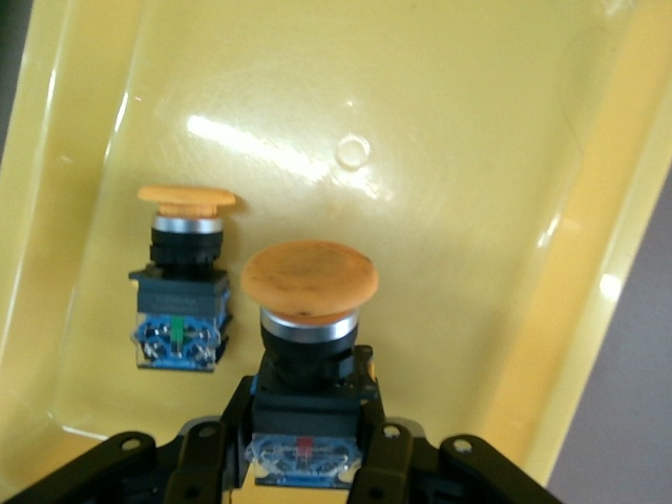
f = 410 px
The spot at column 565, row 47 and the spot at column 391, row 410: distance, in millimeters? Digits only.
198
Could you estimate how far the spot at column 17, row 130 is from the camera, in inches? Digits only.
6.1
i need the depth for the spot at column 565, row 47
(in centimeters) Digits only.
19.2
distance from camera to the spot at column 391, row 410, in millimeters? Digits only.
211
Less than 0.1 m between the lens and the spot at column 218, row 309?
nope
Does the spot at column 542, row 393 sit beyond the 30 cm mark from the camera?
nope
